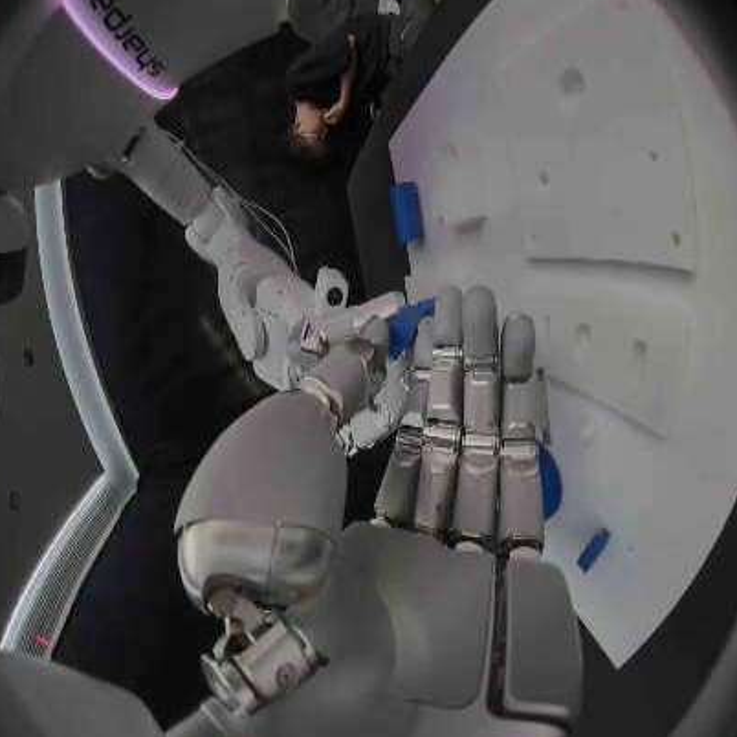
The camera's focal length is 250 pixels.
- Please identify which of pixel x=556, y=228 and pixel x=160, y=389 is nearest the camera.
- pixel x=556, y=228
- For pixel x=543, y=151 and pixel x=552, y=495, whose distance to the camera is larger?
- pixel x=552, y=495
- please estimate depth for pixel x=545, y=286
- Looks like 140 millimetres.
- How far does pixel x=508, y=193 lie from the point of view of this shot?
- The depth is 146 millimetres.
